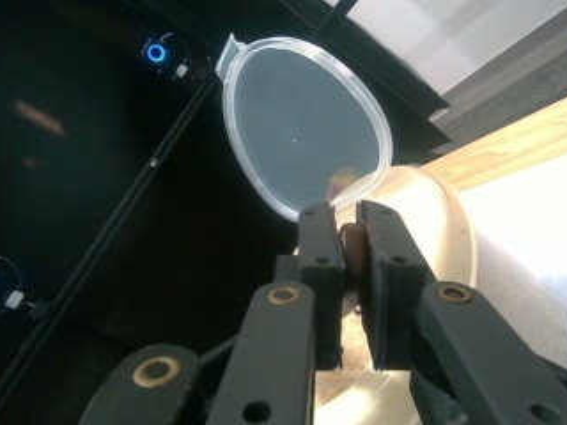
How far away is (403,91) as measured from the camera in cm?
187.2

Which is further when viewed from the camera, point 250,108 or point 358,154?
point 250,108

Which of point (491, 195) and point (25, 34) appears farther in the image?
point (25, 34)

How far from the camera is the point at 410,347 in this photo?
0.256 ft

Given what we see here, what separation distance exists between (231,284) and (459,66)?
4.917 ft

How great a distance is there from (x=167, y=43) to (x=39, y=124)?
513mm

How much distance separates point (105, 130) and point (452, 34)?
1.520m

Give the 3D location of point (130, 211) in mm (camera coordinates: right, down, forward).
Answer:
(-479, -3, 1249)

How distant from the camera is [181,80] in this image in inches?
56.39

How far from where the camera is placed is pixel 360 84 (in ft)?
0.689

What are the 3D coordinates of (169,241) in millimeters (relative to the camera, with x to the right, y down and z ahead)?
(-383, 99, 1332)

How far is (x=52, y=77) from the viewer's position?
123.2cm

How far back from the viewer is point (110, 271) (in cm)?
123.1

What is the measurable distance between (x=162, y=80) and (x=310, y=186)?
126.8 cm

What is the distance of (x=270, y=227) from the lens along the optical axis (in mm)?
1511

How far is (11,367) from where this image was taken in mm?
1031

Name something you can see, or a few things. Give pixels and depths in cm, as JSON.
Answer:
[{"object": "spoon handle", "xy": [353, 248], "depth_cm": 9.5}, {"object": "lid", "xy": [303, 121], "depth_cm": 26.5}]

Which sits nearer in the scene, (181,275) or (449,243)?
(449,243)
